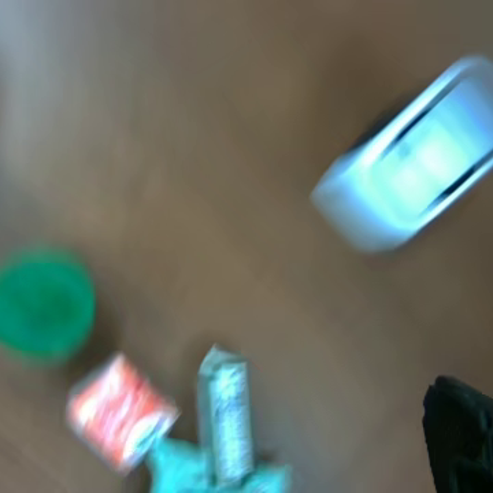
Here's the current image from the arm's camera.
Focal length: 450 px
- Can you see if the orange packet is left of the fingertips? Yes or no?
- Yes
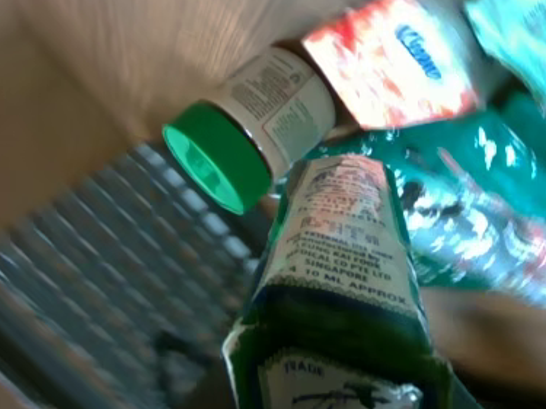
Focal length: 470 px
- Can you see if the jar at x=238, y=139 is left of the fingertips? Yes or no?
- Yes
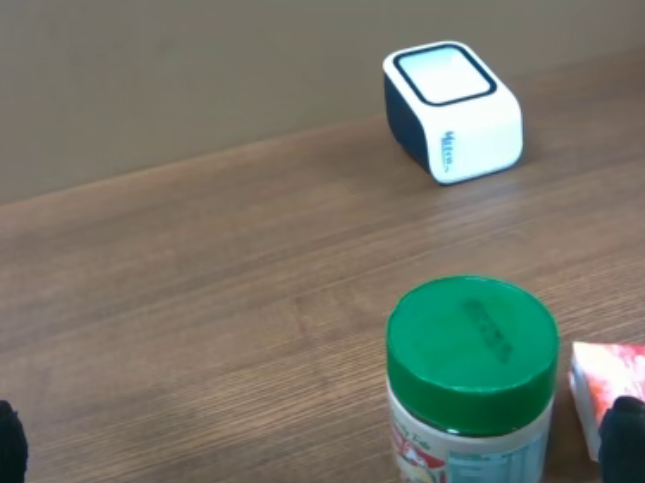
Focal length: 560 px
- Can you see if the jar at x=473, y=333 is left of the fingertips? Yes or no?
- No
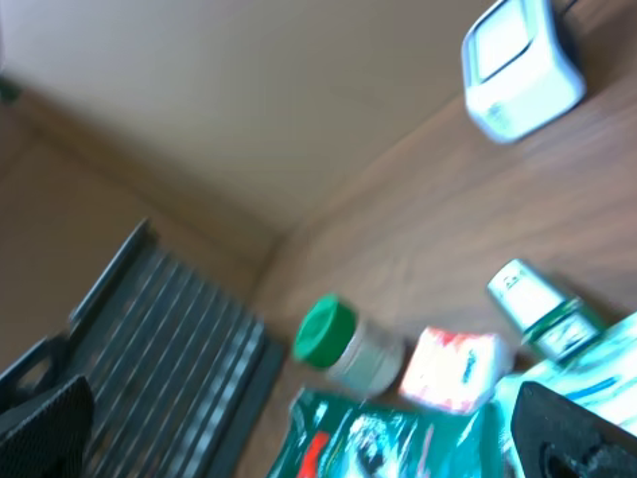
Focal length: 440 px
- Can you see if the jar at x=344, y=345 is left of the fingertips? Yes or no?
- No
